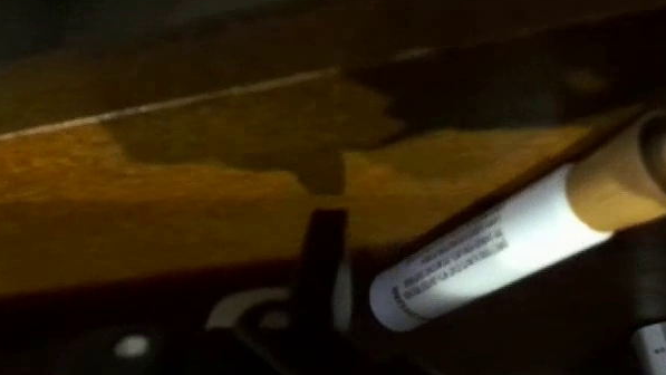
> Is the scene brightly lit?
No, the scene is dim, with much of it in deep shadow.
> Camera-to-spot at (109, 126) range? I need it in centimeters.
Somewhere near 14.5 cm.
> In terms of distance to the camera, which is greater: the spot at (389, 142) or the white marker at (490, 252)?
The white marker at (490, 252) is more distant.
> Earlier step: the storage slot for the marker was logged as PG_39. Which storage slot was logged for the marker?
PG_39
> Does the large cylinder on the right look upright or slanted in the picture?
It looks slanted in the picture.
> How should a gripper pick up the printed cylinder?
Grip gently across its narrow sides.
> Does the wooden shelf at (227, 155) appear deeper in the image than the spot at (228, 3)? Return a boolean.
False
